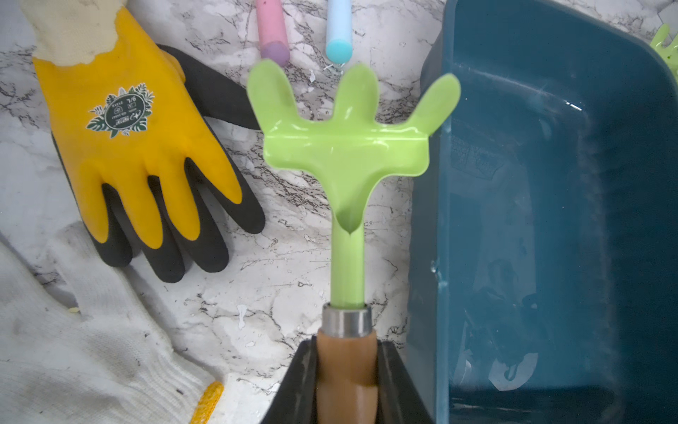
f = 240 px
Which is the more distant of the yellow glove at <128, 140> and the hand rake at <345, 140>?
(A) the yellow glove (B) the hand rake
(A)
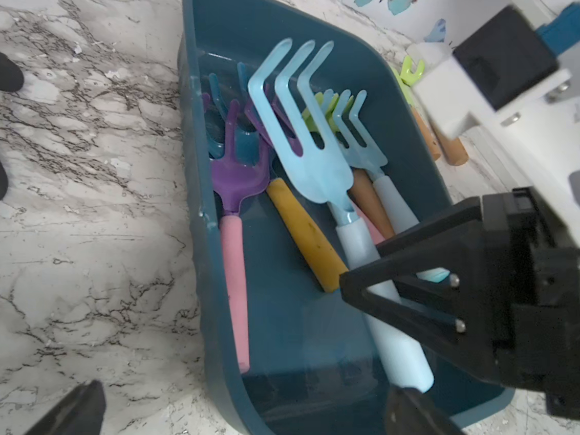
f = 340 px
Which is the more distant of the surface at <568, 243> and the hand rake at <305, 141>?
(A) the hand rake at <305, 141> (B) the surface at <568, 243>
(A)
